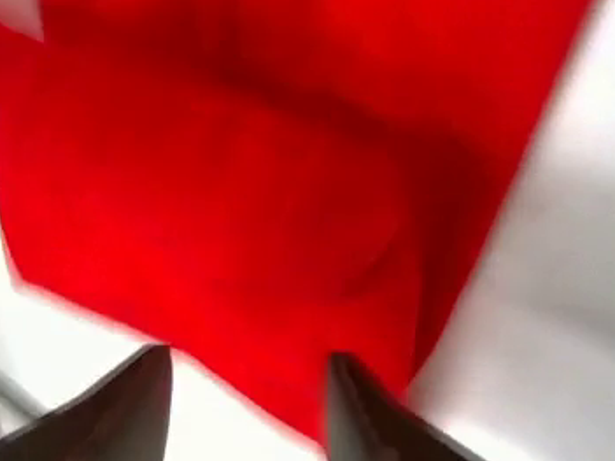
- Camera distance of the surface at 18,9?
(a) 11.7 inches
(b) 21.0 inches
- a
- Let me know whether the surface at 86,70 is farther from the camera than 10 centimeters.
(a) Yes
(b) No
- a
